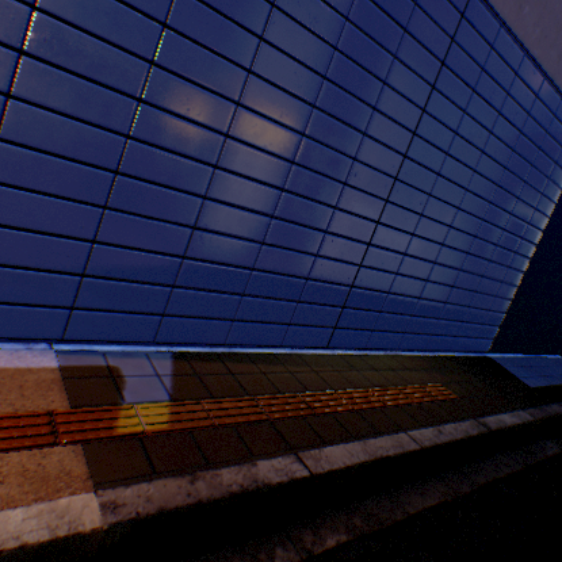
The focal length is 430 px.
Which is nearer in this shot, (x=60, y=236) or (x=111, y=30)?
(x=111, y=30)

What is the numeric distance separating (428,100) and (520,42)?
1.85 metres

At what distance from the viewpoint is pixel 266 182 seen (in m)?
3.98

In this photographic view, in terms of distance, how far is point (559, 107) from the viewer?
6155mm

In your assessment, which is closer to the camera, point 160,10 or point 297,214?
point 160,10

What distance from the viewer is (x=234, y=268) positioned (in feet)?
13.8

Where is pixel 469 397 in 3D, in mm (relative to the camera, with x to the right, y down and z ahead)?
(2483, 1514, 5610)

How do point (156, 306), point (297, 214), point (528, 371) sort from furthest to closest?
1. point (528, 371)
2. point (297, 214)
3. point (156, 306)

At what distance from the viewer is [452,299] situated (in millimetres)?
6627

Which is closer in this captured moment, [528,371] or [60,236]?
[60,236]

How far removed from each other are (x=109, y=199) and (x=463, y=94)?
4170 millimetres

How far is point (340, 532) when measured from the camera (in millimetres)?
3044

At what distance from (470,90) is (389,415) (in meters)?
3.92

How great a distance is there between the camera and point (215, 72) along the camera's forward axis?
10.9 feet

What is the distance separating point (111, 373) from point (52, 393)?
1.57 feet

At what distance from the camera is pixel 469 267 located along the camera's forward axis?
21.4 feet

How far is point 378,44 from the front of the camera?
3975 mm

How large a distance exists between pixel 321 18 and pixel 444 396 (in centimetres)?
446

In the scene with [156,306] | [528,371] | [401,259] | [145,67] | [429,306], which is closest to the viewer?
[145,67]

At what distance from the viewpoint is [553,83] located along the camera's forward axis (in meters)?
5.83

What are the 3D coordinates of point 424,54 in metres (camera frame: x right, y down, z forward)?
(1.55, -2.45, 4.33)

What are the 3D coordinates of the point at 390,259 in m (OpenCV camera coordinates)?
(1.41, -0.28, 5.40)

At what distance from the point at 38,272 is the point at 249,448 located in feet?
6.44
